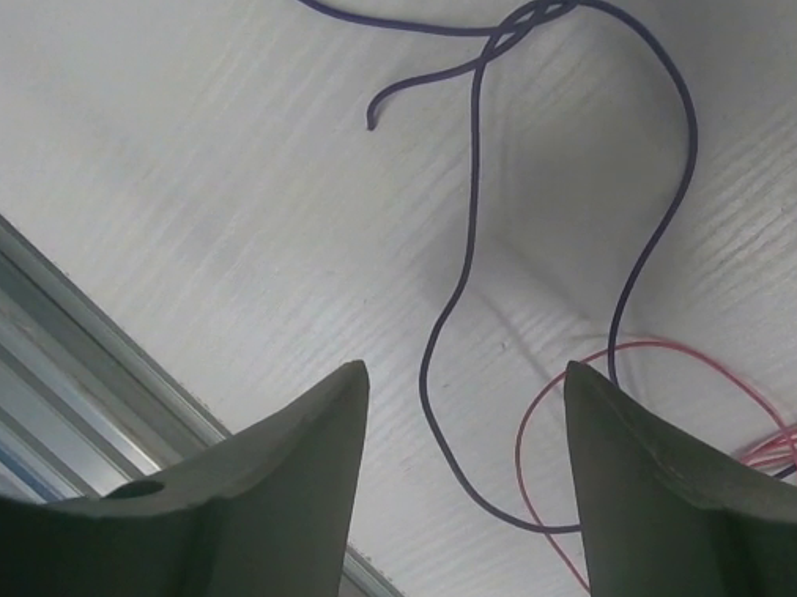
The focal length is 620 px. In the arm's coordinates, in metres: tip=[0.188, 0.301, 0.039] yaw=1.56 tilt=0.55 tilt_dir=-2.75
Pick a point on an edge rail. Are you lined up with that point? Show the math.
Edge rail: pixel (55, 355)
Going straight down, the gripper lands at: (487, 339)
Gap right in the picture ≈ -0.167 m
Gap up in the picture ≈ -0.025 m
Picture right, in the arm's axes = (cos(yaw), sin(yaw)) = (cos(1.56), sin(1.56)) = (0.011, 1.000)
Picture up, in the arm's axes = (-sin(yaw), cos(yaw)) = (-1.000, 0.011)
Move = gap right · picture right + gap up · picture up = -0.167 · (0.011, 1.000) + (-0.025) · (-1.000, 0.011) = (0.023, -0.167) m
Goal = tip + move = (0.188, 0.301) + (0.023, -0.167) = (0.211, 0.134) m
Length of the move = √(0.023² + (-0.167)²) = 0.169 m
Lined up (within 0.02 m)? 0.169 ≥ 0.02, so no
